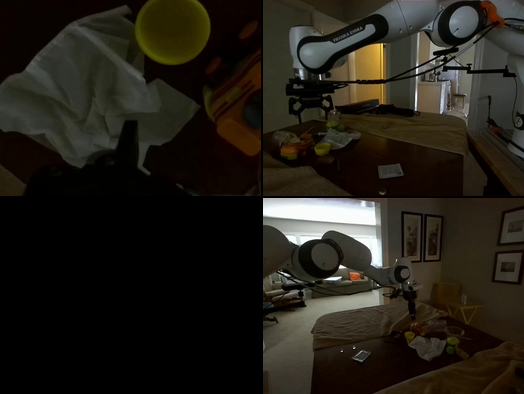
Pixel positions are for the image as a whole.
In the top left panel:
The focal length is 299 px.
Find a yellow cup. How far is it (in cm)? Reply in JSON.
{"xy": [172, 28], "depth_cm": 26.0}
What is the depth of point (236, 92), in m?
0.254
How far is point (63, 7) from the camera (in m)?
0.259
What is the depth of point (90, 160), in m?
0.338
